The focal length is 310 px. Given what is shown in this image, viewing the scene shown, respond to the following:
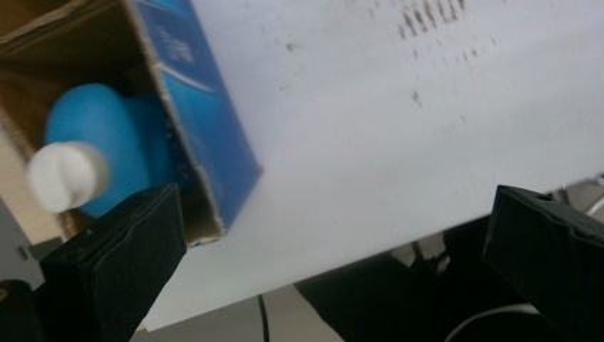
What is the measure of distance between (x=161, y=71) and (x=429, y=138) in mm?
284

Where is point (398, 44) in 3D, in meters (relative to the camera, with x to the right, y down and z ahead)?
(0.103, -0.133, 0.324)

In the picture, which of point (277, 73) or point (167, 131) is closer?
point (167, 131)

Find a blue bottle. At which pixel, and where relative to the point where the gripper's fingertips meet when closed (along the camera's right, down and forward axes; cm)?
[107,143], offset (-11.6, -2.2, 5.5)

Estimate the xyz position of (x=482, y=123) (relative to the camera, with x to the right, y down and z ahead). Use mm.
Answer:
(203, -53, 343)

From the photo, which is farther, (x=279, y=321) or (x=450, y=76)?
(x=279, y=321)

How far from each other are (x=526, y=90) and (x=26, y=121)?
0.443 meters

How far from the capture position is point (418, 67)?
0.330 metres

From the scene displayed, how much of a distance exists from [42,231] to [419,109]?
1.540 feet

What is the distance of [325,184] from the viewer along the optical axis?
35.7cm

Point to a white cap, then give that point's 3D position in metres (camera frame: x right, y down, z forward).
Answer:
[67,174], at (-0.111, 0.002, 0.145)

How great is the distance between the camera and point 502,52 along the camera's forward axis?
327 millimetres

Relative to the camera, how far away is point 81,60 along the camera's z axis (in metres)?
0.234

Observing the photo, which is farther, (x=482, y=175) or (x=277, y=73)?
(x=482, y=175)

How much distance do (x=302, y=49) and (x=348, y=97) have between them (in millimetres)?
70

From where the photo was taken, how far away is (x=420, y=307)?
51.8 centimetres

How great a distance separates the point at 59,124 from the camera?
0.169 m

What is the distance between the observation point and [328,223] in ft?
1.205

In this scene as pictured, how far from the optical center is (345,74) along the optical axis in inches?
13.01

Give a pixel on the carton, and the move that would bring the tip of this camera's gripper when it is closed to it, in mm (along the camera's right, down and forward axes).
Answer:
[207,128], offset (-79, -37, 113)
